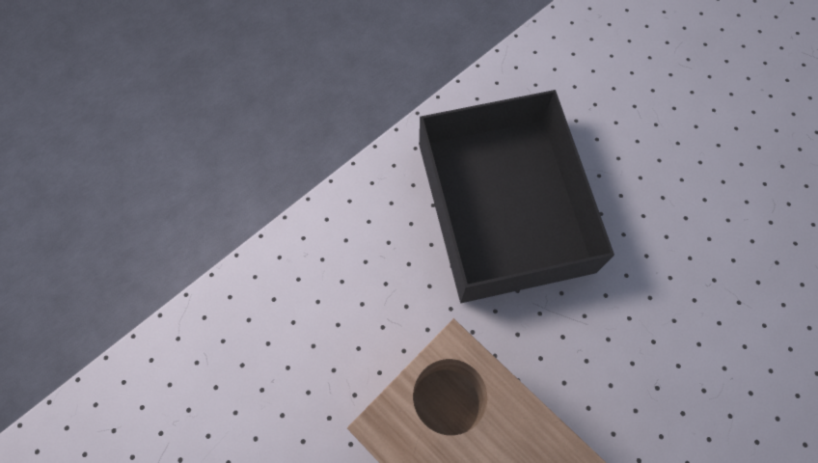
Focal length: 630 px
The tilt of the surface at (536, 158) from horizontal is 0 deg.
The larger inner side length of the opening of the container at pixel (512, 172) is 10.6 cm.
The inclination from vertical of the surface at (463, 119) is 0 deg.
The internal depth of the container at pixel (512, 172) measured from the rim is 3.4 cm.
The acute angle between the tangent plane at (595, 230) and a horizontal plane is 90 deg.
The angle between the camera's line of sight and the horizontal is 70 deg.
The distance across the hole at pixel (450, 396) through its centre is 3.4 cm.
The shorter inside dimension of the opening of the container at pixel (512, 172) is 8.2 cm.
